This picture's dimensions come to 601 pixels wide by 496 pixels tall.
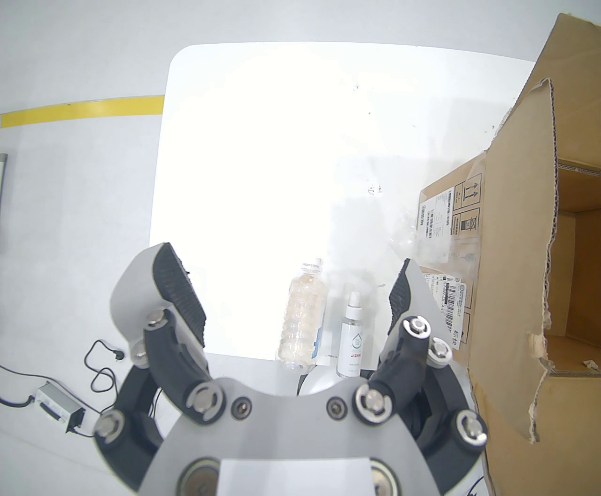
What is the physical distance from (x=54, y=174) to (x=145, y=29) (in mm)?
918

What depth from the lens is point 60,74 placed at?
3.682ft

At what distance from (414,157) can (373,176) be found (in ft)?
0.264

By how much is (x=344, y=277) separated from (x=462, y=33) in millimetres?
1449

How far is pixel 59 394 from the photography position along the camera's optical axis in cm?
103.7

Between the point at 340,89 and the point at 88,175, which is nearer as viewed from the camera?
the point at 340,89

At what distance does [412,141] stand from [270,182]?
0.261 m

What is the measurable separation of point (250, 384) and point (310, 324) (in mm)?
859

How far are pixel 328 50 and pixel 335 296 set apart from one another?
0.453 meters

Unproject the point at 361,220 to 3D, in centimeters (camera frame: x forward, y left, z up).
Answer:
(39.4, -12.2, 5.1)

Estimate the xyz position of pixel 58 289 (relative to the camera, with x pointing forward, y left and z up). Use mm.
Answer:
(1083, 1211, -203)

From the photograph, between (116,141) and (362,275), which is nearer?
(362,275)

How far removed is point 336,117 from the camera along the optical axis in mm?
398

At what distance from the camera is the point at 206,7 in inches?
42.21

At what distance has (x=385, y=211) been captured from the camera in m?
0.391

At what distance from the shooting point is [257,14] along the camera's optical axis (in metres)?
1.051

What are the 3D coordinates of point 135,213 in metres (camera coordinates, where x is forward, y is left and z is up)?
(1.063, 0.759, 0.176)

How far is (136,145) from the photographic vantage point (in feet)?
3.512

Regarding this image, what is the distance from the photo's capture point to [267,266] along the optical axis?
0.404 metres

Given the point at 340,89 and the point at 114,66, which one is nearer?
the point at 340,89

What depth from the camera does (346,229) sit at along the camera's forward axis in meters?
0.396
